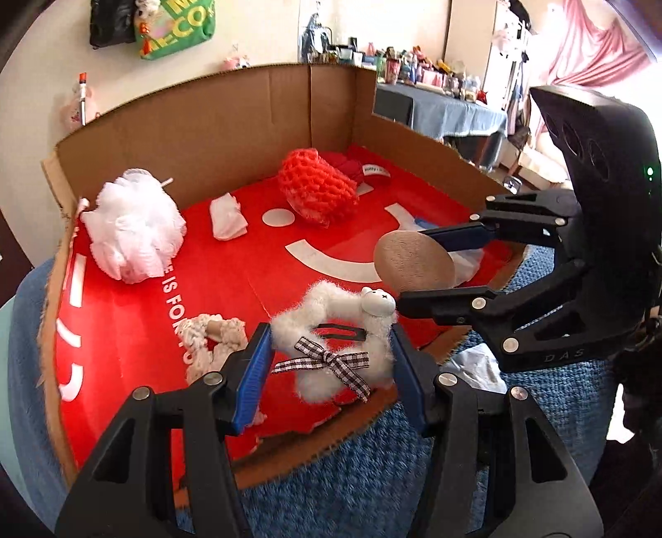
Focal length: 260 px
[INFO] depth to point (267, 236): 22.3 centimetres.
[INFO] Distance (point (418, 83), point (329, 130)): 125.7 centimetres.
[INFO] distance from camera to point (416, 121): 84.0 centimetres.
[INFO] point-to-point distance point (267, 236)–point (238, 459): 17.9 centimetres.
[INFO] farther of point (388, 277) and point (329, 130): Point (329, 130).
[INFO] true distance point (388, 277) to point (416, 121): 94.4 centimetres.
